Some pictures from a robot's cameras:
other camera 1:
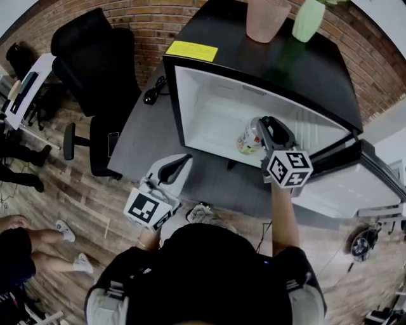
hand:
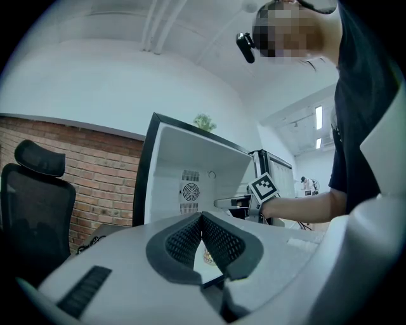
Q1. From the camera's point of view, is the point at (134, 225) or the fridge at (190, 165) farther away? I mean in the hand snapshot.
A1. fridge at (190, 165)

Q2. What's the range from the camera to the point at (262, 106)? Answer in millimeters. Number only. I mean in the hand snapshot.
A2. 1325

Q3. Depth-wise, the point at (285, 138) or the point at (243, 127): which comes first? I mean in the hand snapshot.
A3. point at (243, 127)

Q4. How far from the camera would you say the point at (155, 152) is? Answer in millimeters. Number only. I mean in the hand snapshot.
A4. 185

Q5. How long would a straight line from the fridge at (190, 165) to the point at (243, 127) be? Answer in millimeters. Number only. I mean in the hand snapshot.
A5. 1305

